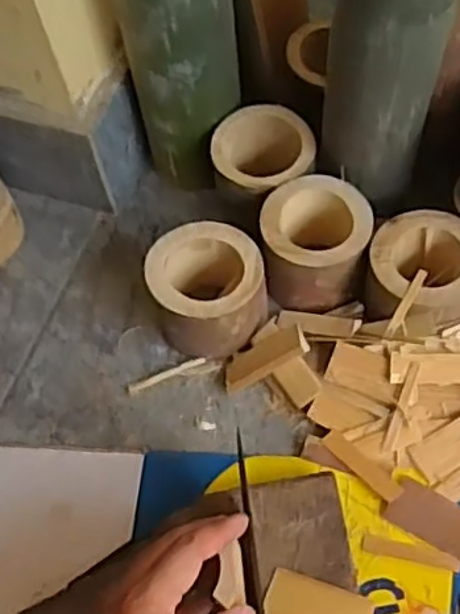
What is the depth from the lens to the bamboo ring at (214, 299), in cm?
64.1
